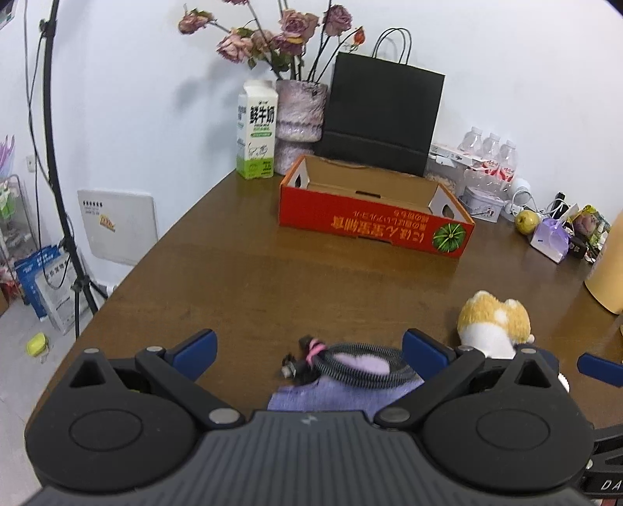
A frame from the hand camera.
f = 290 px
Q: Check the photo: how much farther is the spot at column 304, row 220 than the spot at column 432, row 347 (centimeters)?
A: 36.1
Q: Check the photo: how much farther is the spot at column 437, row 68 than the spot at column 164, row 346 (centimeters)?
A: 33.9
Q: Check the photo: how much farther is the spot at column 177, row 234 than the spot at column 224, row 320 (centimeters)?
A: 12.8
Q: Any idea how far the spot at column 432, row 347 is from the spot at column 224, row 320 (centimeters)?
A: 23.6
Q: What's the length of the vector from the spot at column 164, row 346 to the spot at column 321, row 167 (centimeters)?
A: 51.4
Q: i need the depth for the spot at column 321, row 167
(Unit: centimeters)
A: 63.7
